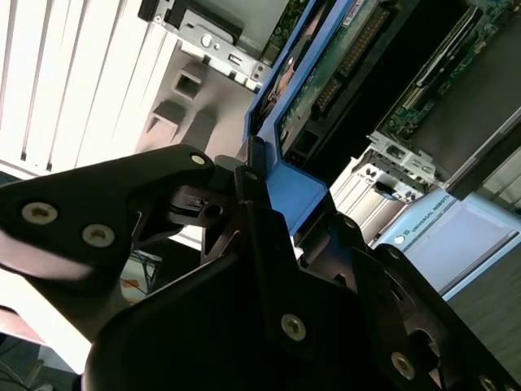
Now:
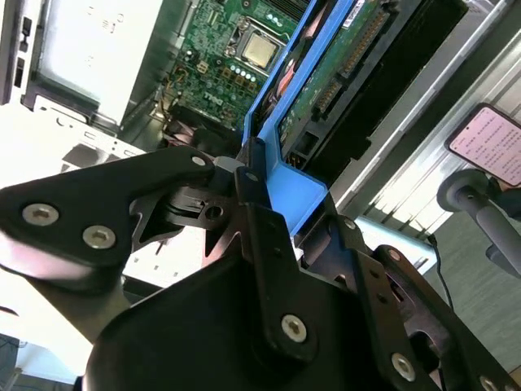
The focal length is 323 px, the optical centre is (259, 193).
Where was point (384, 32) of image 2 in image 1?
moved
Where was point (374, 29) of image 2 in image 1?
moved
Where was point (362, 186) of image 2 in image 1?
[516, 126]
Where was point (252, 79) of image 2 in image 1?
hidden
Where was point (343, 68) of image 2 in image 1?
moved
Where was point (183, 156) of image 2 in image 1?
on the gripper
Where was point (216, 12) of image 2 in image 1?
out of view
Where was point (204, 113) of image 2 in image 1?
hidden
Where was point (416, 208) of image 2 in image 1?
[510, 178]
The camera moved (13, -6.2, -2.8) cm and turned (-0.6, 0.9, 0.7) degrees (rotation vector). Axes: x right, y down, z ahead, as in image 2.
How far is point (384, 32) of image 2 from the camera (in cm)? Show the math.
Match in image 1: it moved, so can't triangulate
Depth ≈ 11.0 cm
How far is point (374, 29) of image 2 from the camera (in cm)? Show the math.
Match in image 1: it moved, so can't triangulate
Depth ≈ 11.1 cm
